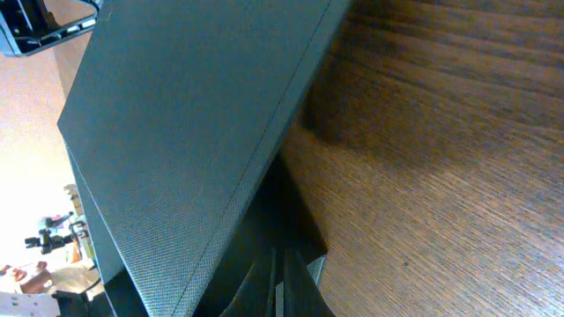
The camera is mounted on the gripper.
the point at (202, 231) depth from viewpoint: 10.2 cm
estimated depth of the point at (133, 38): 15.6 cm
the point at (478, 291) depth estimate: 9.7 cm
